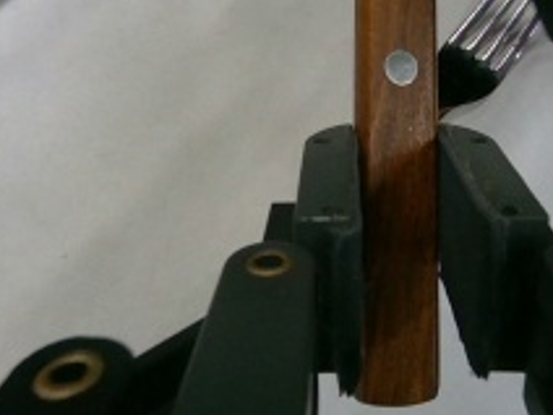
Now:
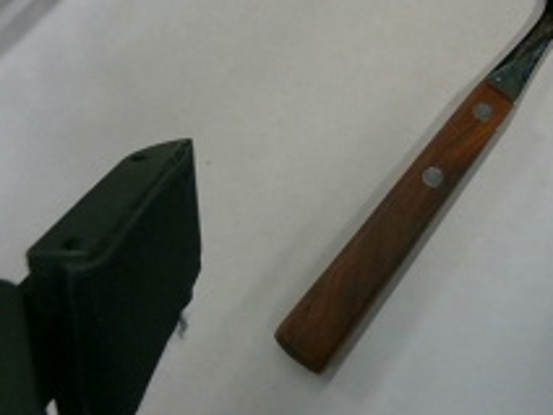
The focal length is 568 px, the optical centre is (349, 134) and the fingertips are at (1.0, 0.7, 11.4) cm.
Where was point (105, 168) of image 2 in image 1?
out of view
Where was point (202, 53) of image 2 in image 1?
[69, 136]
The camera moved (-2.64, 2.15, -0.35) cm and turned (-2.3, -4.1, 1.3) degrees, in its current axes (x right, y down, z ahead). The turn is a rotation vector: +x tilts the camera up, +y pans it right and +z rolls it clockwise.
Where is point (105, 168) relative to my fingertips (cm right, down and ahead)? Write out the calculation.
Same point in image 1: out of view, so can't triangulate
Estimated depth: about 17.0 cm
Right of the camera = (x - centre x) * depth / focal length = (105 - 349) * 17.0 / 568 = -7.3 cm
Down from the camera = (y - centre y) * depth / focal length = (168 - 134) * 17.0 / 568 = 1.0 cm
Offset = (right, down, depth) - fingertips = (-7.3, 1.0, 17.0) - (1.0, 0.7, 11.4) = (-8.3, 0.3, 5.6) cm
Would closing now pinch that exact spot? no
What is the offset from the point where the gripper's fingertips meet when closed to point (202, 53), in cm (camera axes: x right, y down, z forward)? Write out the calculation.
Same point in image 1: (69, 136)
Lens distortion: small
Corrected for the turn = (69, 136) rotated by (2.3, 4.1, -1.3) degrees = (118, 119)
Parallax in x = 118 - 202 = -84 px
Pixels from centre = 118 - 349 = -231 px
Depth = (focal length * move right - pixels from centre * move ahead) / parallax = (568 * (-2.64) - (-231) * (-0.35)) / (-84) = (-1499.52 - 80.85) / (-84) = -1580.37 / (-84) = 18.8 cm
Right of the camera = (x - centre x) * depth / focal length = (202 - 349) * 18.8 / 568 = -4.9 cm
Down from the camera = (y - centre y) * depth / focal length = (53 - 134) * 18.8 / 568 = -2.7 cm
Offset = (right, down, depth) - fingertips = (-4.9, -2.7, 18.8) - (1.0, 0.7, 11.4) = (-5.9, -3.4, 7.4) cm
Would closing now pinch that exact spot? no
